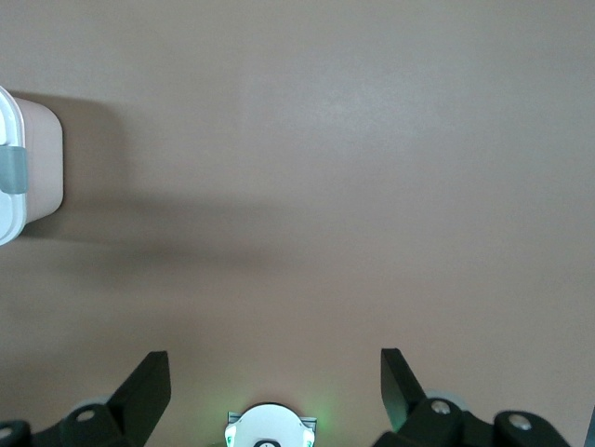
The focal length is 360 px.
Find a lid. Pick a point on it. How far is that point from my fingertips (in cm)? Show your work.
Where the fingertips would meet: pixel (276, 356), depth ≈ 16.4 cm
Lid: pixel (13, 155), depth ≈ 49.0 cm
Forward = object depth - fingertip depth = 49.0 - 16.4 = 32.6 cm
Right of the fingertips ≈ -38.2 cm
Down from the fingertips ≈ -15.4 cm
Distance = sqrt(forward^2 + right^2 + down^2) = sqrt(32.6^2 + (-38.2)^2 + (-15.4)^2) = 52.5 cm
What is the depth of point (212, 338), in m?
0.717
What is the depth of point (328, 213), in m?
0.663
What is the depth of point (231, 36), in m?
0.598
